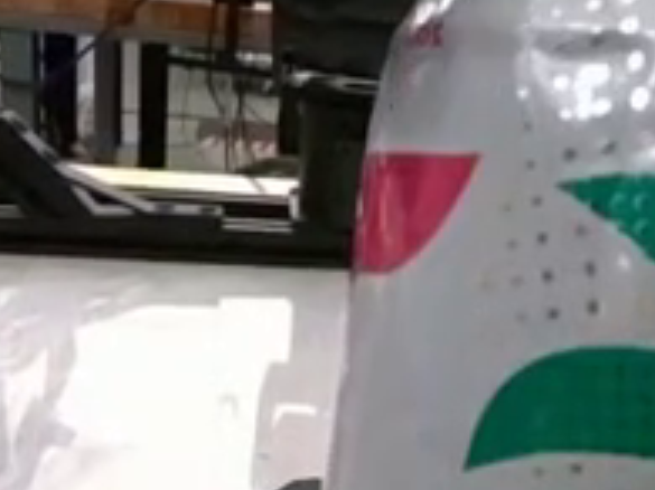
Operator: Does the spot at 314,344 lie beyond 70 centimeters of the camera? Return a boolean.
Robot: false
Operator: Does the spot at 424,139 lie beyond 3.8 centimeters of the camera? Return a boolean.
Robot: true
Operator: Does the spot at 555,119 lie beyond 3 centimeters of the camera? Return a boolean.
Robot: true
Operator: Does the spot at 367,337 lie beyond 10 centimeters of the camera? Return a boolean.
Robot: false
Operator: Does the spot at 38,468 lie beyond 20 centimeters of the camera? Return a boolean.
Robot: true
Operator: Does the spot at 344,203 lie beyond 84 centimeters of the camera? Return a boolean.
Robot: false
